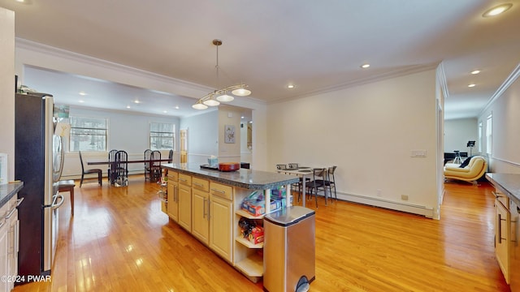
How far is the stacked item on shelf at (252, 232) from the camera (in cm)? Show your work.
Opposite edges: (254, 219), (254, 244)
True size ≈ 23.2 cm
Size in pixels = 244 − 219 = 25 px
Focal length ≈ 210 px
Depth = focal length × true size ÷ size in pixels = 210 × 23.2 ÷ 25 = 194.9 cm
